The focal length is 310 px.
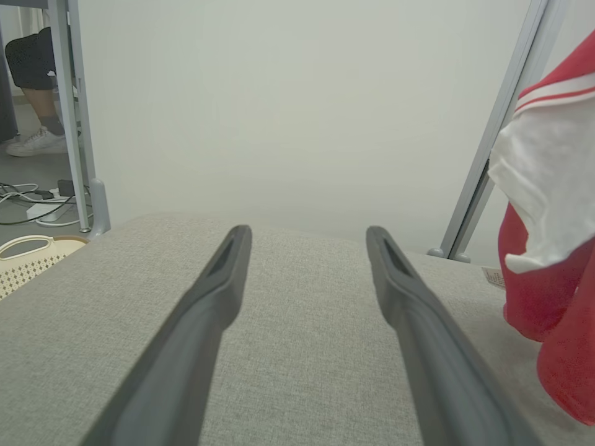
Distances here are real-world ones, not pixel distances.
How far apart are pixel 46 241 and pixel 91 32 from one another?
53.0 centimetres

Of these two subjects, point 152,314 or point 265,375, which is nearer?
point 265,375

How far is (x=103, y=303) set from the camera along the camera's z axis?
0.320 metres

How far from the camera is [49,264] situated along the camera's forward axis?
794mm

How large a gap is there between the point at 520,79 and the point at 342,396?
69.9 cm

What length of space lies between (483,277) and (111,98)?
92.6cm

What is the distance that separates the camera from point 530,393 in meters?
0.260

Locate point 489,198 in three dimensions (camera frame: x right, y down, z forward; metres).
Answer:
(0.462, -0.058, 0.694)

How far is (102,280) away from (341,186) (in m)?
0.545

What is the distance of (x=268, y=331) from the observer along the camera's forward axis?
0.301 m

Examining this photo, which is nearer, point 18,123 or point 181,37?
point 181,37

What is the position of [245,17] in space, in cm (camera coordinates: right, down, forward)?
(-11.3, -44.4, 64.1)

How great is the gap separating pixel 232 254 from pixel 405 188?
700mm

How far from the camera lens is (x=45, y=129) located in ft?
5.775

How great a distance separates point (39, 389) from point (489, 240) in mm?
855

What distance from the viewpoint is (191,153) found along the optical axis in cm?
80.5

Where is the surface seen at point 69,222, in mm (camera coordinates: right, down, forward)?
(-846, -3, 1155)

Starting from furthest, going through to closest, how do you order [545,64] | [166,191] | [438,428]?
[166,191]
[545,64]
[438,428]

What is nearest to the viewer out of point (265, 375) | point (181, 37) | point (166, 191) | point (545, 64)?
point (265, 375)

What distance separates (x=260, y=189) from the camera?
80.8 centimetres

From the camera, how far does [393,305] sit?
7.8cm

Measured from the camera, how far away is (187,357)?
0.063 meters

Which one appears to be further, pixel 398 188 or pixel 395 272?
pixel 398 188
